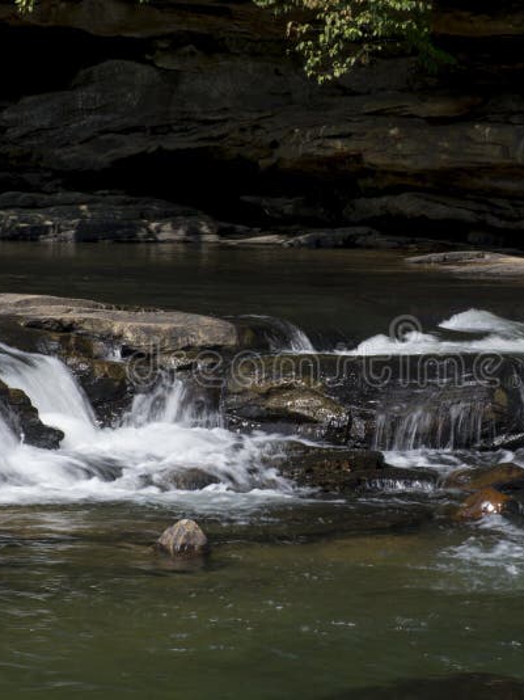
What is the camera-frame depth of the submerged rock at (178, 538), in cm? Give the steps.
Opposite edges: (156, 539), (208, 540)
Actual size across the line of sight ≈ 29.1 cm
Size in pixels = sqrt((208 - 156)^2 + (540 - 539)^2) = 52 px
Focal length ≈ 1140 px
Distance from the camera = focal length * actual size / size in pixels = 1140 * 29.1 / 52 = 638.0 cm
